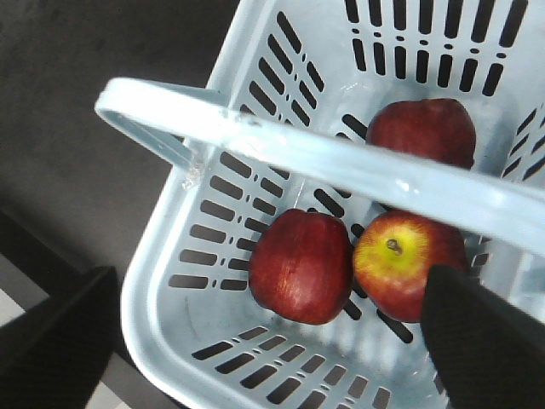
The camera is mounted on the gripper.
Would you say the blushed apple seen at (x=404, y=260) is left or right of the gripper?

Right

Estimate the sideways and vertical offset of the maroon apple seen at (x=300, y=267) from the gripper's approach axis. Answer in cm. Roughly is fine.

Right 2 cm / down 9 cm

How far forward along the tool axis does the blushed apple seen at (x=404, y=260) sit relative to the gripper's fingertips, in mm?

139 mm

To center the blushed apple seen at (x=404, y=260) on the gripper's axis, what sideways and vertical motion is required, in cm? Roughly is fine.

Right 9 cm / down 7 cm

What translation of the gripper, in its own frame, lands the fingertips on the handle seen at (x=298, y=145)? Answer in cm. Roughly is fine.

Right 1 cm / up 4 cm / forward 3 cm

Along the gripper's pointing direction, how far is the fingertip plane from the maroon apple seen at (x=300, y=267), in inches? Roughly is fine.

6 in

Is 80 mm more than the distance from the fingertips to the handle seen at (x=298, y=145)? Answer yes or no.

Yes

